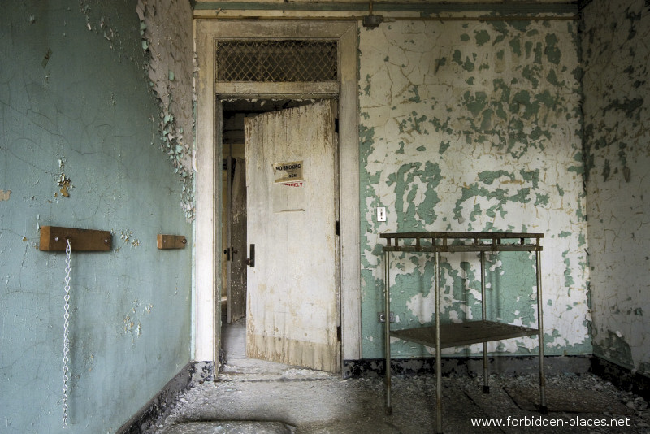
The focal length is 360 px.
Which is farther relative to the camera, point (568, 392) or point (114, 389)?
point (568, 392)

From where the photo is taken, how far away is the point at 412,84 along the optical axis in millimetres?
2846

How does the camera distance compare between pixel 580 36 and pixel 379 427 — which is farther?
pixel 580 36

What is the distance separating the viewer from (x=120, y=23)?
1.78 metres

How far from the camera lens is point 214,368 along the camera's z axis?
2.71 meters

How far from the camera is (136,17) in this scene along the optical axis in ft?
6.39

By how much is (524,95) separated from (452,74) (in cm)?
60

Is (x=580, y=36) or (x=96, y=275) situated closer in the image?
(x=96, y=275)

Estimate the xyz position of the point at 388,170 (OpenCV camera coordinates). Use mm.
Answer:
(497, -364, 2807)

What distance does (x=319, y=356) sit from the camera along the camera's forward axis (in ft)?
9.31

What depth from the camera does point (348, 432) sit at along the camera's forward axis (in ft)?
6.52

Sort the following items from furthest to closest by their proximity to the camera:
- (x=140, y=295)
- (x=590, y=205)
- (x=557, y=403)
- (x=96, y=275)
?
(x=590, y=205) > (x=557, y=403) > (x=140, y=295) > (x=96, y=275)

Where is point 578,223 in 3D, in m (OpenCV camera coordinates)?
(1.99, 0.05, 2.83)

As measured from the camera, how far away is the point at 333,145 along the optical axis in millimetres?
2861

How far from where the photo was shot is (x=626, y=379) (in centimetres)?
245

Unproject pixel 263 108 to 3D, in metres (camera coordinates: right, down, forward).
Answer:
(-0.83, -1.46, 4.85)

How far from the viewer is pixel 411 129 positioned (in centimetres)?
283

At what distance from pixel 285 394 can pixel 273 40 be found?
2657mm

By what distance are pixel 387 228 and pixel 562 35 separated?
2103mm

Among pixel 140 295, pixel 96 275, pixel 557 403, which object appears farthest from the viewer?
pixel 557 403

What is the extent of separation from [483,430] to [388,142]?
198 centimetres

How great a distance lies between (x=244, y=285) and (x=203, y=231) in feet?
7.65

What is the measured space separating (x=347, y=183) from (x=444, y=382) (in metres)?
1.63
